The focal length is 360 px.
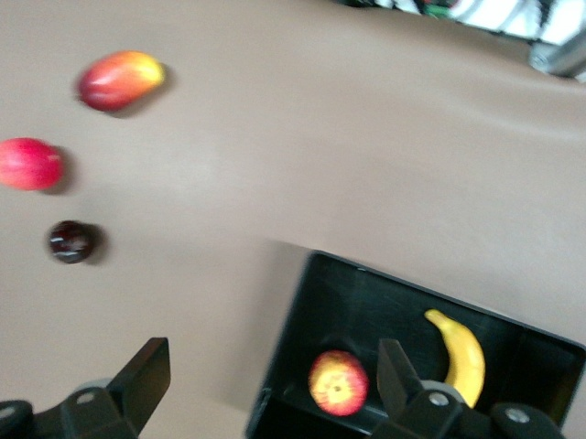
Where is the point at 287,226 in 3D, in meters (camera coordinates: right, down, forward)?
(-0.013, 0.004, 0.503)

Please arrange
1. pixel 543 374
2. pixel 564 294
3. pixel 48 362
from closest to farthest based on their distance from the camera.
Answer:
pixel 543 374 → pixel 564 294 → pixel 48 362

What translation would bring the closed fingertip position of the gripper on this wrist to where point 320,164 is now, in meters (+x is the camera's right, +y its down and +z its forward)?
(0.045, -0.145, 0.333)

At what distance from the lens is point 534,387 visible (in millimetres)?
447

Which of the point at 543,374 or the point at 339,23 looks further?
the point at 339,23

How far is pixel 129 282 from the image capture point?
0.526 meters

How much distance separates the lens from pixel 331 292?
49.8cm

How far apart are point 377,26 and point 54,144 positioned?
50.5 centimetres

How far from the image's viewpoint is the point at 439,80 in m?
0.482

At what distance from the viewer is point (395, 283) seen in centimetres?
49.0

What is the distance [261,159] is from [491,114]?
0.320 m

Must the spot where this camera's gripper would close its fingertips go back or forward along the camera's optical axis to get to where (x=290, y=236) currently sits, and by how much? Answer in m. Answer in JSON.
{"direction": "forward", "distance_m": 0.339}

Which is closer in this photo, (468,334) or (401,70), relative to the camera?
(468,334)

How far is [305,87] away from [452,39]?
21.0 cm

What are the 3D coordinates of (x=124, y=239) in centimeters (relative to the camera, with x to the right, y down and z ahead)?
(-25.4, 2.3, 52.5)

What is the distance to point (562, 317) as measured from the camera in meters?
0.473

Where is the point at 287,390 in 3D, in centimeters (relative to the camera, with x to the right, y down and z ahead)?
(-1.2, 24.1, 50.8)

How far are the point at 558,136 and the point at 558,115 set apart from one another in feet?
0.092

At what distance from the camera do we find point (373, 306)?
19.42 inches

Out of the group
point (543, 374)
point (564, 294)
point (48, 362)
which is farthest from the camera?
point (48, 362)

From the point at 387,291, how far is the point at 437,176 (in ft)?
0.565

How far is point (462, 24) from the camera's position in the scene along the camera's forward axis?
479 millimetres

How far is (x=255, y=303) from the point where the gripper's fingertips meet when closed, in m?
0.352

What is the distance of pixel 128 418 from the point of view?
11.5 centimetres

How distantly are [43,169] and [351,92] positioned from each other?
1.441 ft

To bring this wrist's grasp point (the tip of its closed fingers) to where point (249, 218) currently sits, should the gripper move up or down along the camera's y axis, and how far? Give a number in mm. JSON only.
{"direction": "up", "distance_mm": 70}
